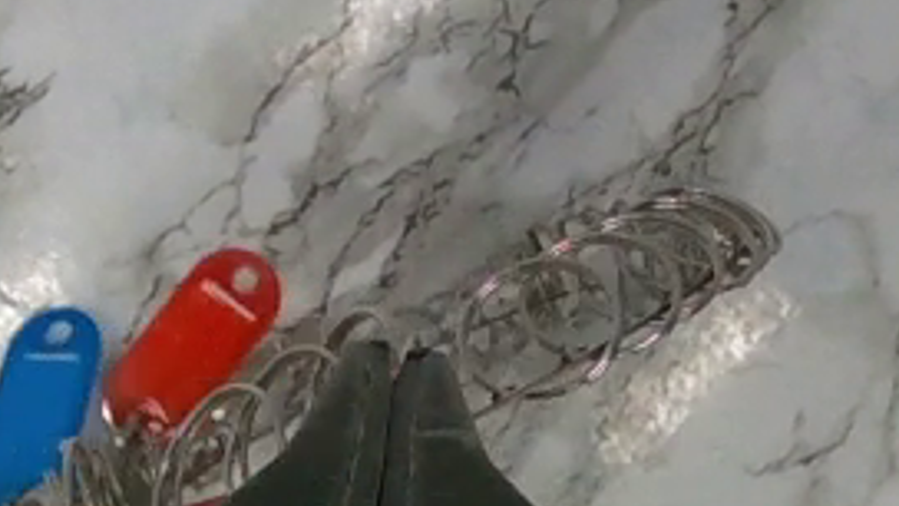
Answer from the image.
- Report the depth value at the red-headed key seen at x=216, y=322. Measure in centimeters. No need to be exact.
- 29cm
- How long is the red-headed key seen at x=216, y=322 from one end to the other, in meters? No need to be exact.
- 0.05m
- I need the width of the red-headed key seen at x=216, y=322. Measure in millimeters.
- 21mm
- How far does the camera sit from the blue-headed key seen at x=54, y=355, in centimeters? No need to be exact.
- 28cm
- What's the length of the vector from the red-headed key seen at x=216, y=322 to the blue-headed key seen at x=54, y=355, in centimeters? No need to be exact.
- 4cm
